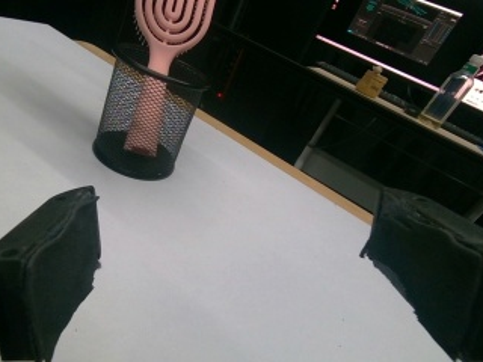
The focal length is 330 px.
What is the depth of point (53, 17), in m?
1.259
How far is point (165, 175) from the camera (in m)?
0.321
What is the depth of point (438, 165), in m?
1.555
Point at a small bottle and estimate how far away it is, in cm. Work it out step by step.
Pixel: (456, 86)
Endpoints: (443, 83), (462, 97)
Size in pixels = √((462 - 443)² + (97 - 83)²) = 24 px
Real size ≈ 7.9 cm
Depth = focal length · real size / size in pixels = 330 · 7.9 / 24 = 108.6 cm
